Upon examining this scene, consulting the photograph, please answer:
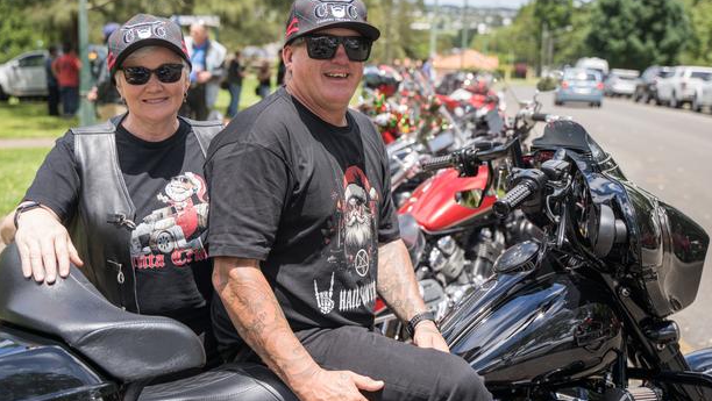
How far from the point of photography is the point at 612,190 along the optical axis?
2.37 metres

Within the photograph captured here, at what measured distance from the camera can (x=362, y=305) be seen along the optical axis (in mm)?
2267

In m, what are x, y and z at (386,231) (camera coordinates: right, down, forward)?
(0.10, 0.10, 2.70)

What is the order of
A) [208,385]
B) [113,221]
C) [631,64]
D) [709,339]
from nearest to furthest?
[208,385]
[113,221]
[709,339]
[631,64]

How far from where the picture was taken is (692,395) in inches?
101

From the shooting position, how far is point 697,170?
13.0 meters

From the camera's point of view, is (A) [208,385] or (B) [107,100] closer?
(A) [208,385]

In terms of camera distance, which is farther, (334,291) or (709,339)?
(709,339)

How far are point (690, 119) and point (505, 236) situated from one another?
930 inches

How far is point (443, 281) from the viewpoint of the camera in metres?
4.46

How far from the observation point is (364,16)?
228cm

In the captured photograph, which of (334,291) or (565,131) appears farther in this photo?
(565,131)

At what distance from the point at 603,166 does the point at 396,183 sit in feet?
8.64

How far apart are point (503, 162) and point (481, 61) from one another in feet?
19.2

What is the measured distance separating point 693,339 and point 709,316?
1.91 feet

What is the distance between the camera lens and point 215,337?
7.67 ft

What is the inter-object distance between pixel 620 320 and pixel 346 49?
3.86ft

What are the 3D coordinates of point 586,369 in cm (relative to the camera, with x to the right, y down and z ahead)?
(69, 50, 242)

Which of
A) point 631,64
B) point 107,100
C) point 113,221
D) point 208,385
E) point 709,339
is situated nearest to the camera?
point 208,385

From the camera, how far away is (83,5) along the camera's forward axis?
12.9 metres

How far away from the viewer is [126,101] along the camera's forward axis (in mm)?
2607

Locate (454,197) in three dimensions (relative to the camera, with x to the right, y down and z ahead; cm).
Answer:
(54, -2, 446)

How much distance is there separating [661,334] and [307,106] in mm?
1278
